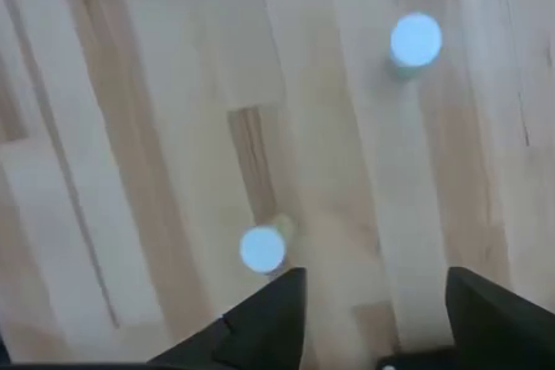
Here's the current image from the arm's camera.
distance from camera to the white cap near (416, 37)?
[A] 11.6 centimeters [B] 6.6 centimeters [C] 20.5 centimeters
[C]

Tell me how wide the white cap near (416, 37) is.
[A] 7.4 centimeters [B] 2.5 centimeters [C] 5.2 centimeters [D] 3.6 centimeters
[B]

